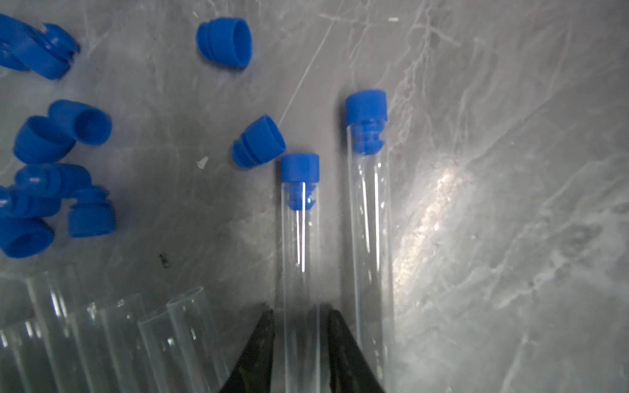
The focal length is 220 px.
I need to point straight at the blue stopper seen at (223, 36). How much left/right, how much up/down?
left by 3.1 cm, up by 10.2 cm

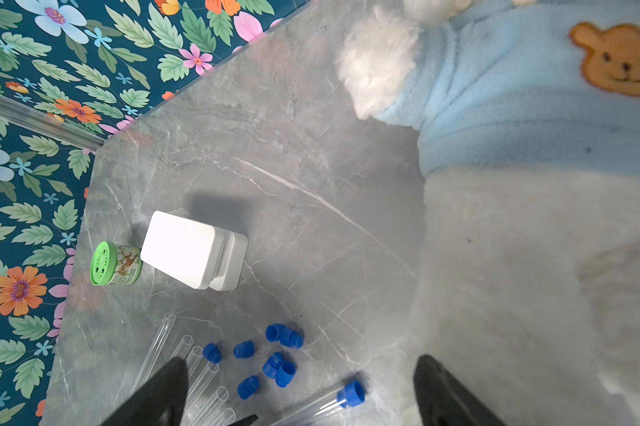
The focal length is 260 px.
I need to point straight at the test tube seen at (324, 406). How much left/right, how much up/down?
right by 2.6 cm, down by 14.9 cm

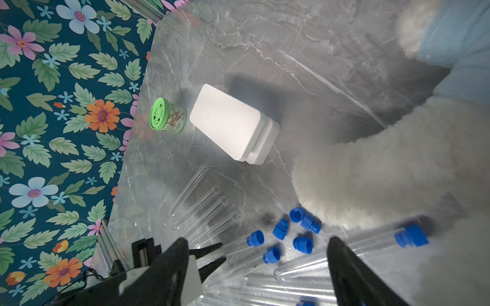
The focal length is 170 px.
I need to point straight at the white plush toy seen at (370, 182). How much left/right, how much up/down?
right by 7.9 cm, up by 1.7 cm

